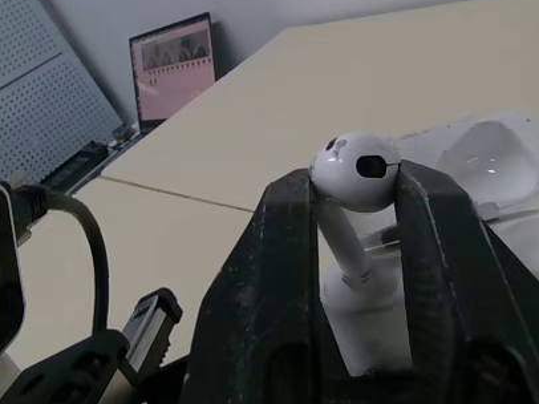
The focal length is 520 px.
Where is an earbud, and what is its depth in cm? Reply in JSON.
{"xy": [353, 169], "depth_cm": 9.3}
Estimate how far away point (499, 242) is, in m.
0.071
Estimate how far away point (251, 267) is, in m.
0.069
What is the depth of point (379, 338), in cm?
10.3
